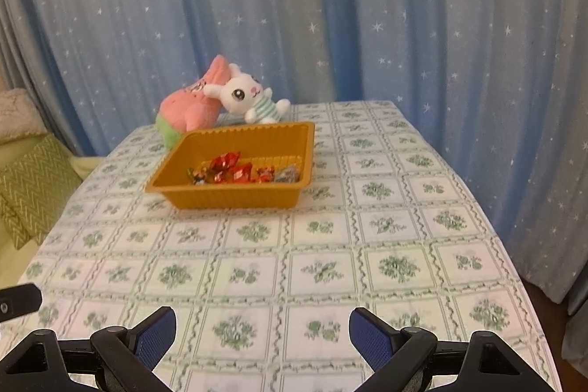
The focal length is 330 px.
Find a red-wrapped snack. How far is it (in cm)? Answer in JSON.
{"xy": [225, 162], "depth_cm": 61.1}
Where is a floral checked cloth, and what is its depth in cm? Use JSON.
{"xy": [387, 231], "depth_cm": 44.7}
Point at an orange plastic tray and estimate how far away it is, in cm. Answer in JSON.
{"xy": [279, 146], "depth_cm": 62.8}
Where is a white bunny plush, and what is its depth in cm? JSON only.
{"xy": [242, 96], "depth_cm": 69.2}
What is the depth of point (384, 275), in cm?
38.7
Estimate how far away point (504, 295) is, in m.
0.320
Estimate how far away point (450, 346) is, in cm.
8.1
